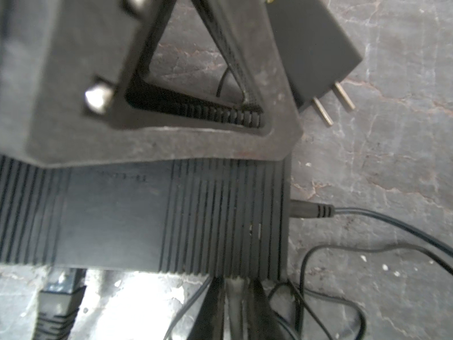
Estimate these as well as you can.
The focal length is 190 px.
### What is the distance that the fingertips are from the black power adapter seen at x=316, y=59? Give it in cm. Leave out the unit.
10.8

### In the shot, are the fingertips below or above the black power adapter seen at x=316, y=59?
below

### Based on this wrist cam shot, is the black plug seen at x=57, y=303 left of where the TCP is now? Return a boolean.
true

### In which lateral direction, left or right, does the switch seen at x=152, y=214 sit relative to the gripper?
left

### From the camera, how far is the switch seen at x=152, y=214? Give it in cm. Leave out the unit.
7.5

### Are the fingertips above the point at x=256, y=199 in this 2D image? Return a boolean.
false

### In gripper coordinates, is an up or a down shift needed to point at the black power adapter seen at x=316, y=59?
up

